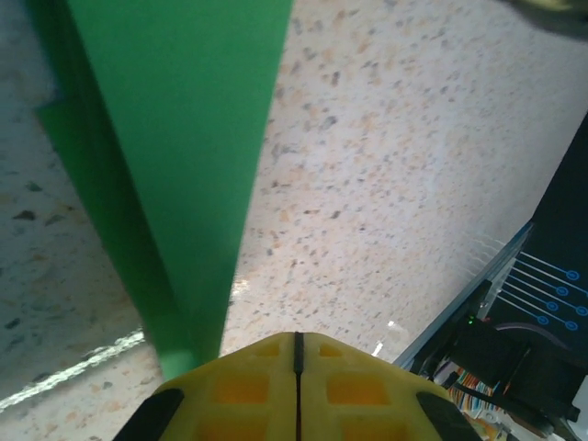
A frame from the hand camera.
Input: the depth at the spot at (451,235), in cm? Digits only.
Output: 25.8
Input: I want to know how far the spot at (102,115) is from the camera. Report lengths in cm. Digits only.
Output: 5.7
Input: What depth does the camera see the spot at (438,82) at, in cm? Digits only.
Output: 13.9
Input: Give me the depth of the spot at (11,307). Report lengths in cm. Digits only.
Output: 6.2
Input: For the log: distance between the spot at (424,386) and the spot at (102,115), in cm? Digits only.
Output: 7.2
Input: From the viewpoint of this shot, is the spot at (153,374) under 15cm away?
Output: Yes
